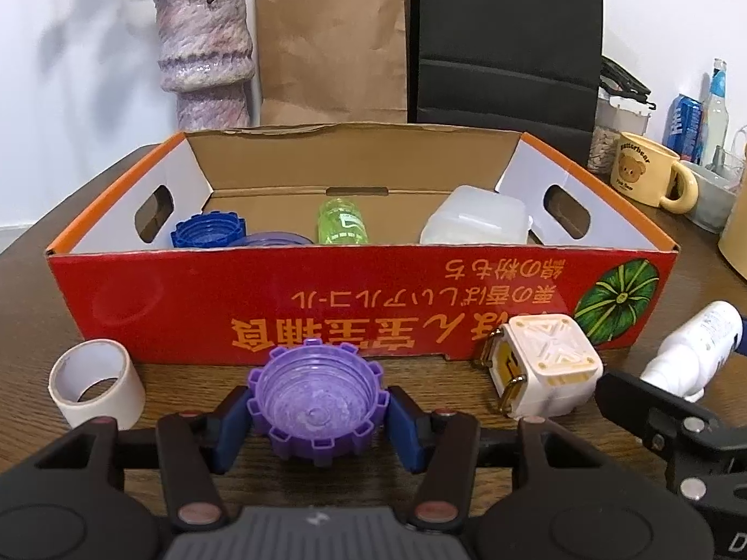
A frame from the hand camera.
### Moving the cream cube-shaped box at (543, 365) away from the photo's centre by pulling: which side is the puller on, right or left?
Right

### If the green bottle at (342, 221) slides left in the image, does the sideways gap between it and the blue lid at (207, 233) get smaller?
Yes

### Suppose a laser rangefinder on the camera measures both. Which reflection returns later, the blue lid at (207, 233) or the purple toothed lid at (317, 402)?
The blue lid

### To widen the gap between the blue lid at (207, 233) and the green bottle at (342, 221) by moving only the blue lid at (207, 233), should it be shoved left or right in the image?
Left

### Which side edge, left or right, would the cream cube-shaped box at (543, 365) leave the frame through if it took the longest horizontal path out?
Left

